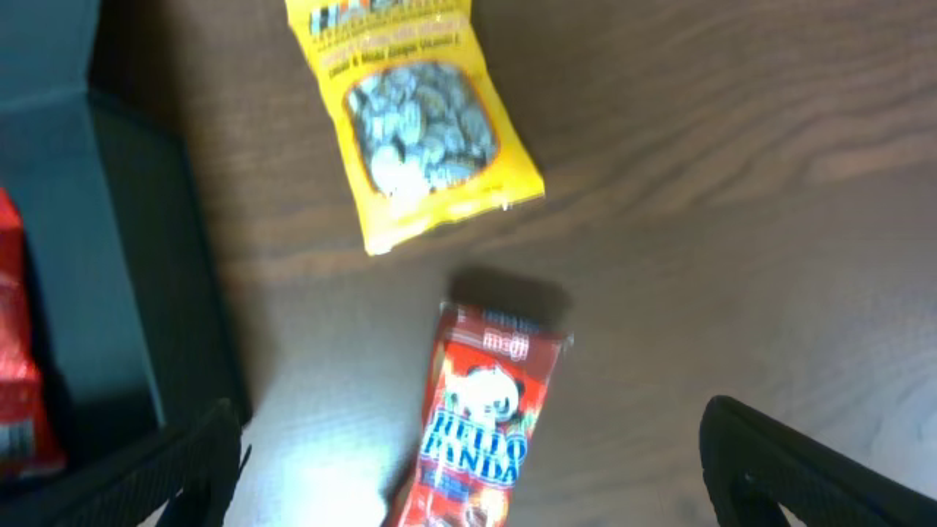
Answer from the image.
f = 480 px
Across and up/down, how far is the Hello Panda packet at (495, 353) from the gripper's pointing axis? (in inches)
right by 0.6 inches and down by 3.0 inches
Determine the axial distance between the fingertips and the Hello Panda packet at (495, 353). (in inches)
5.3 inches
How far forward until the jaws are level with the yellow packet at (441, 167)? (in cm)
19.5 centimeters
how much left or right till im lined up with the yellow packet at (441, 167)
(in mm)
left by 14 millimeters
